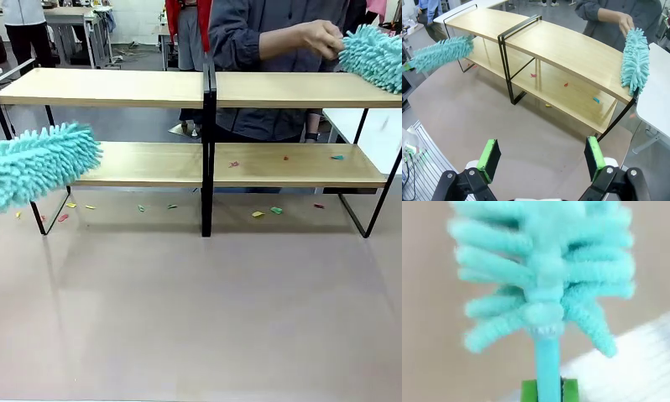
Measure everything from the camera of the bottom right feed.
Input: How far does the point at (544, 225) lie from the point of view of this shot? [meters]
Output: 0.094 m
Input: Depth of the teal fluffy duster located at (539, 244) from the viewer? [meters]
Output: 0.095 m
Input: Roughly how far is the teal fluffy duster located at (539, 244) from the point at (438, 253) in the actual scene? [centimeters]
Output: 31.8 cm
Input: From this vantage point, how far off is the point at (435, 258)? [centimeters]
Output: 38.4 cm
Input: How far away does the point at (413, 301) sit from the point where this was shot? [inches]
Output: 15.3 in
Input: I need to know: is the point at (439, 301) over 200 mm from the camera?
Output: yes
